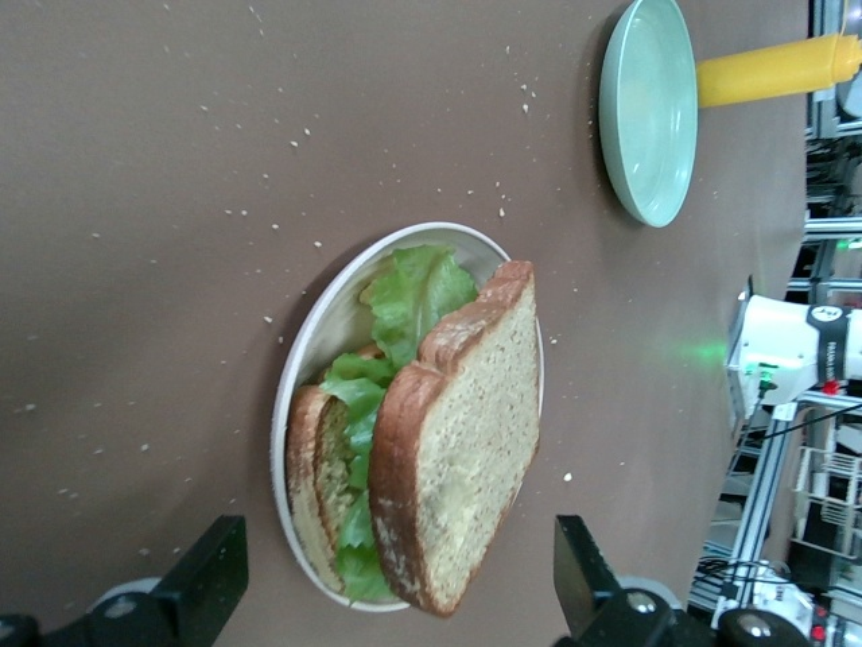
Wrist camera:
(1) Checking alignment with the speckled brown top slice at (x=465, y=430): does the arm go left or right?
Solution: Easy: right.
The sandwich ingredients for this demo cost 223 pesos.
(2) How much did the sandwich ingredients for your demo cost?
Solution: 223 pesos
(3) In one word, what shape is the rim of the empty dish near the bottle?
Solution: Round
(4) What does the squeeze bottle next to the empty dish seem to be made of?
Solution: Plastic
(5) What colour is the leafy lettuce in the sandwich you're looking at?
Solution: The lettuce is green.
